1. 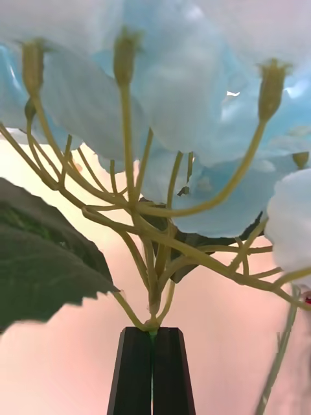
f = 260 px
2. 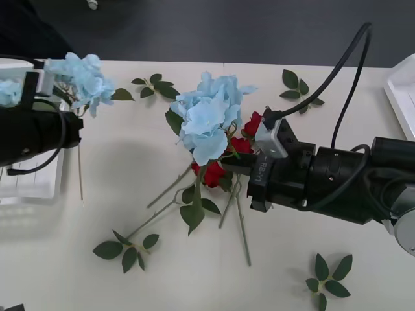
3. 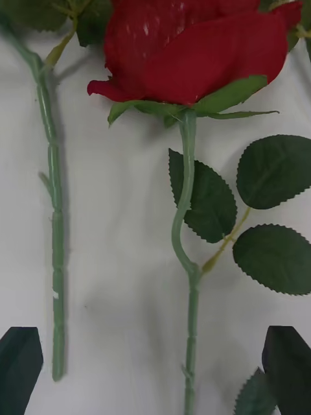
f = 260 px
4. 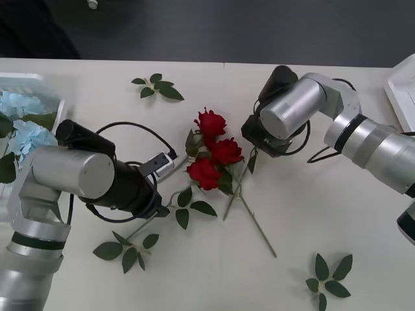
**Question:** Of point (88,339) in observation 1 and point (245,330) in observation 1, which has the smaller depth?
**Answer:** Point (88,339) in observation 1

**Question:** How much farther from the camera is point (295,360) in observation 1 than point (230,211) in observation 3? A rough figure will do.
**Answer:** 13 cm

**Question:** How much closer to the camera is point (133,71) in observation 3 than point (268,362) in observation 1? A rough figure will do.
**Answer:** 16 cm

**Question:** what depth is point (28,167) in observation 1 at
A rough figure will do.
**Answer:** 25 cm

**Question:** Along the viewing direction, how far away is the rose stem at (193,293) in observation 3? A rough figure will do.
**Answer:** 16 cm

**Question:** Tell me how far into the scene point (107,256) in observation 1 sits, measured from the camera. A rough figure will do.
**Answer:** 25 cm

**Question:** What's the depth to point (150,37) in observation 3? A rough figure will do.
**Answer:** 9 cm

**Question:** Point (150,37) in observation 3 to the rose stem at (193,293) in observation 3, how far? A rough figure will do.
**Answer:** 14 cm

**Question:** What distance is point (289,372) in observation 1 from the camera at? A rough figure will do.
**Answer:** 27 cm

